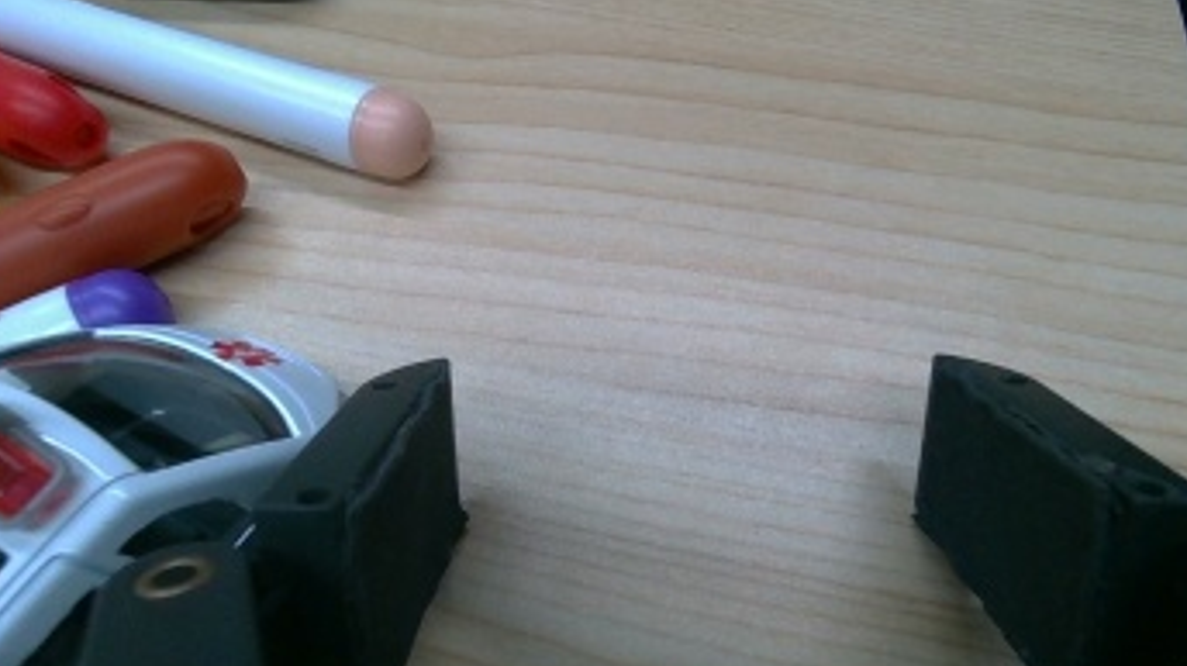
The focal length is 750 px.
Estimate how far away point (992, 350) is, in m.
0.12
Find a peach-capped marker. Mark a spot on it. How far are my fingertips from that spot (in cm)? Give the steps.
Where the fingertips would meet: at (682, 396), depth ≈ 11.2 cm
Peach-capped marker: at (326, 115), depth ≈ 12.8 cm
Forward = object depth - fingertip depth = 12.8 - 11.2 = 1.6 cm
Right of the fingertips ≈ -6.0 cm
Down from the fingertips ≈ -4.7 cm
Distance = sqrt(forward^2 + right^2 + down^2) = sqrt(1.6^2 + (-6.0)^2 + (-4.7)^2) = 7.8 cm
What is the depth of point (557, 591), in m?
0.10
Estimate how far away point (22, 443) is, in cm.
8.1
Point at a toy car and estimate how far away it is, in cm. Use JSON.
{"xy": [77, 436], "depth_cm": 8.3}
